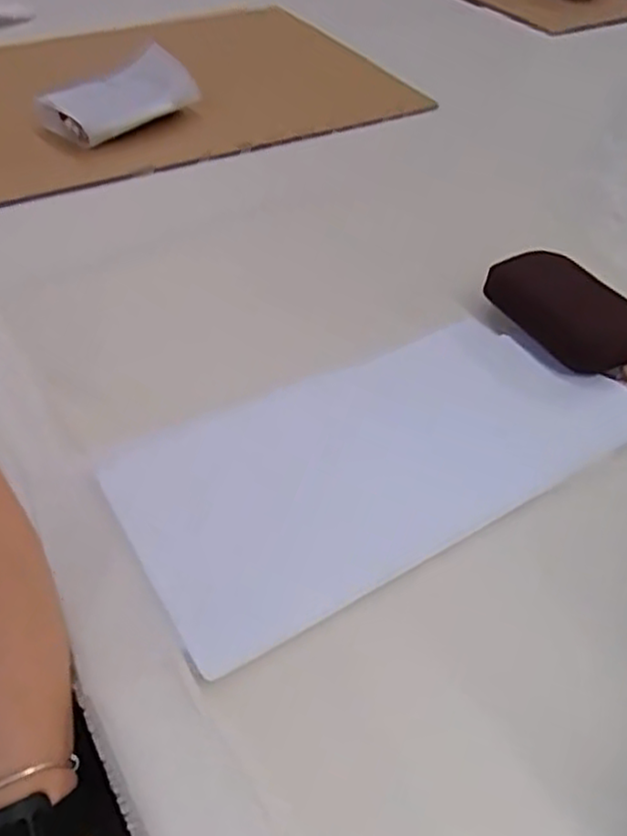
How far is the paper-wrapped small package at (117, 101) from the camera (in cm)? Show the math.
Opposite edges: (50, 132), (186, 68)
Physical span ≈ 14.8 cm
Span in pixels = √((186 − 50)² + (132 − 68)²) = 150 px
Focal length ≈ 700 px
Distance from the camera = focal length × physical span / span in pixels = 700 × 14.8 / 150 = 69.1 cm
